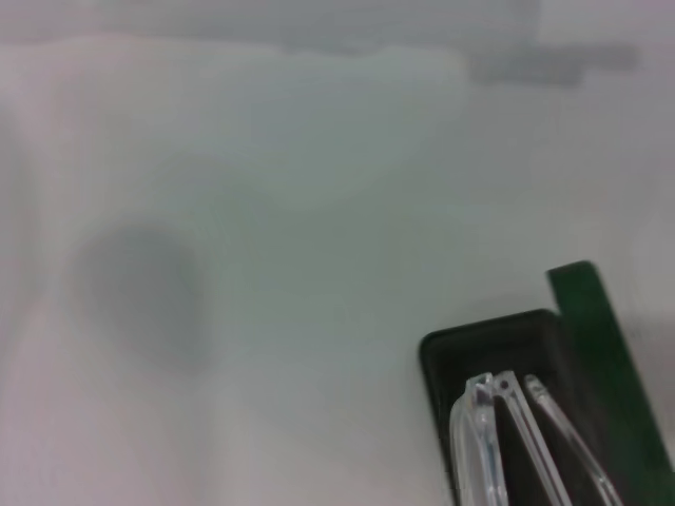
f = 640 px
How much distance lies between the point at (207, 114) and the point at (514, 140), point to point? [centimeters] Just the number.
16.8
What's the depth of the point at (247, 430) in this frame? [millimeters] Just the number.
292
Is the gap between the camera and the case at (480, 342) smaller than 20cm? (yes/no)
No.
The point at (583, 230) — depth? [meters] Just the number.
0.311
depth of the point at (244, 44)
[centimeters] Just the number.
37.2
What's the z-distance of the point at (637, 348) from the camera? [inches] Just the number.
11.3
